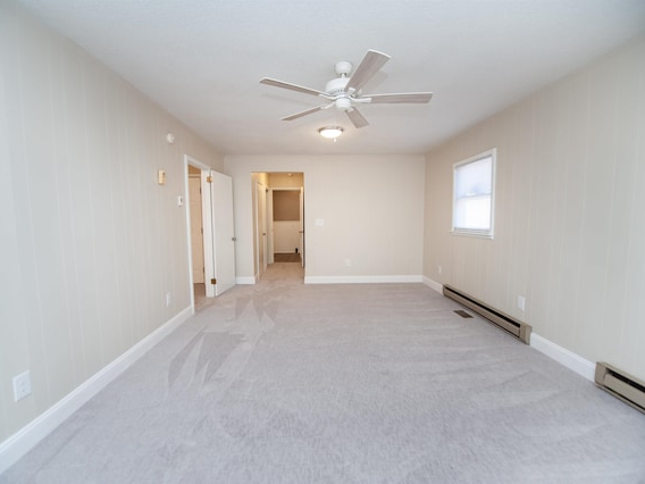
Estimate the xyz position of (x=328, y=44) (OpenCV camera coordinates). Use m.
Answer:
(0.04, -1.32, 1.87)

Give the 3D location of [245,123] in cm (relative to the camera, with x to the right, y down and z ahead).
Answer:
(-93, -143, 332)

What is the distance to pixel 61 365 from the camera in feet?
5.53

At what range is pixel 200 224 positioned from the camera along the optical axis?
5.26 metres

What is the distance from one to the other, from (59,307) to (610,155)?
3.87m

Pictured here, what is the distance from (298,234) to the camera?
9.66 metres

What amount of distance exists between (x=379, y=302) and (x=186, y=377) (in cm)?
275

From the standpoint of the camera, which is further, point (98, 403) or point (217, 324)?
point (217, 324)

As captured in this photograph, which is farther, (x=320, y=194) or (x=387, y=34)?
(x=320, y=194)

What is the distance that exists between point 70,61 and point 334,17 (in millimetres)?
1741

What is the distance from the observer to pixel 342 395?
196 cm

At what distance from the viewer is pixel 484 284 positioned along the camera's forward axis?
3565 mm

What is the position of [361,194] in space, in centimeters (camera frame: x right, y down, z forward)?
(73, -88, 528)

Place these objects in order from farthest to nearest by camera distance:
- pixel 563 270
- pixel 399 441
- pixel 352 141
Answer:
pixel 352 141 > pixel 563 270 > pixel 399 441

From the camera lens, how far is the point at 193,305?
11.8 ft

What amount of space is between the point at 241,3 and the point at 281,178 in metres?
6.06

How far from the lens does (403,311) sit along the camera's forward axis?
3742 mm

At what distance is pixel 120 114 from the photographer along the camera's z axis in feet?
7.44

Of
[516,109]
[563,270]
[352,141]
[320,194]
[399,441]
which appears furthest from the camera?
[320,194]

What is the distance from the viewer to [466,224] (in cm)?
410

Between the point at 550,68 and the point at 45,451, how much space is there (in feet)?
13.8

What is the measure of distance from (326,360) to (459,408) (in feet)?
3.46

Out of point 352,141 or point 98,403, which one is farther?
point 352,141
